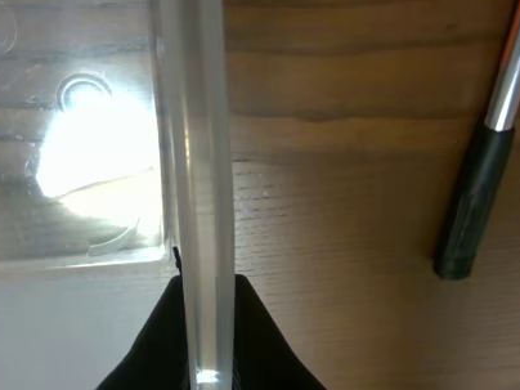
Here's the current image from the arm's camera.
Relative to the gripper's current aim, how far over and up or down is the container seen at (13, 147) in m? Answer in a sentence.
Move 0.073 m to the left and 0.009 m up to align with the container seen at (13, 147).
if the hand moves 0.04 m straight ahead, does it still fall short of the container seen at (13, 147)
yes
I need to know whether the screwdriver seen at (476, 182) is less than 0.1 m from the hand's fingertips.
no
